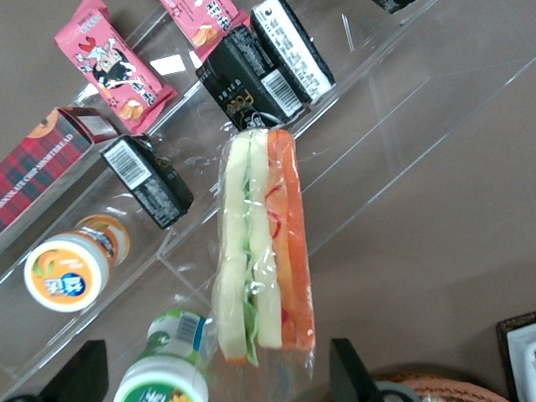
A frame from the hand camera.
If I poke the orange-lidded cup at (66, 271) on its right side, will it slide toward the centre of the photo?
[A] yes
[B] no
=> B
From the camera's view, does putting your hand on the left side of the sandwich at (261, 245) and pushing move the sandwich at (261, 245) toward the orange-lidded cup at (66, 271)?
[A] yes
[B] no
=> B
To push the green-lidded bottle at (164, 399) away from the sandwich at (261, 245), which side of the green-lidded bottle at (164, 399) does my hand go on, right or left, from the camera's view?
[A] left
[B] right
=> B
